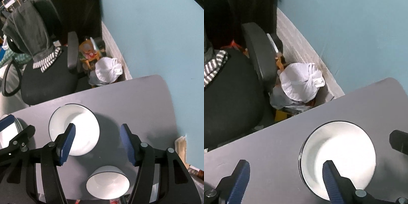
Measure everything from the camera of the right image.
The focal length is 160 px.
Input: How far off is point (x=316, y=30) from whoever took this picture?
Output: about 63.3 cm
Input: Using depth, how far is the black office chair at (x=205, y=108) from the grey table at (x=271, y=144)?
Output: about 37.1 cm
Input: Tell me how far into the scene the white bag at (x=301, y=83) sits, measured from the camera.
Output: about 69.9 cm
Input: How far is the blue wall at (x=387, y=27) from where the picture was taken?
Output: about 33.2 cm
